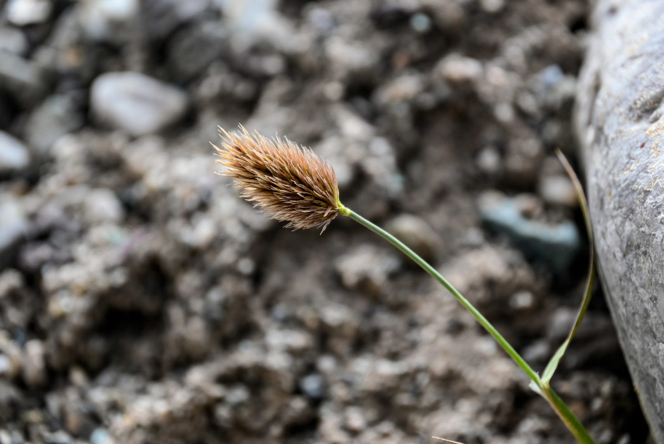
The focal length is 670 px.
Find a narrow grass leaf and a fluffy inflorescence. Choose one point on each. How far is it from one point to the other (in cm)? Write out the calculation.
Narrow grass leaf: pixel (591, 275), depth ≈ 14.7 cm
Fluffy inflorescence: pixel (280, 177), depth ≈ 13.4 cm
Difference across the image ≈ 7.0 cm
Depth difference = 14.7 − 13.4 = 1.3 cm
Straight-line distance = √(difference across the image² + depth difference²) = √(7.0² + 1.3²) = 7.1 cm
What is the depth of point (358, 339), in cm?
20.3
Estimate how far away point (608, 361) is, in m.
0.181
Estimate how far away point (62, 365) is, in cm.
21.1
